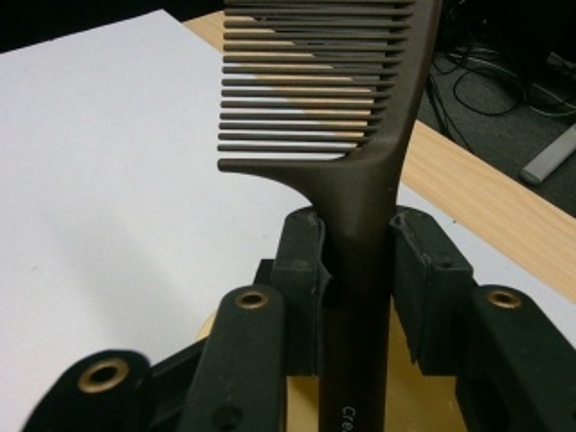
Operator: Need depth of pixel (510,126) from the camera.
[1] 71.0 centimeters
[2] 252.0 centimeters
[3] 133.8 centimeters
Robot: 3
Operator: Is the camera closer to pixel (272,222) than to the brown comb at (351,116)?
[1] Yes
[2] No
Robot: 2
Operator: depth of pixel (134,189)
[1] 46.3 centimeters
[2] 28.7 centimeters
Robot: 2
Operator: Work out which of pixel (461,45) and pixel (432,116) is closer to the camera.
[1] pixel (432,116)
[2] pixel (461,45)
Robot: 1
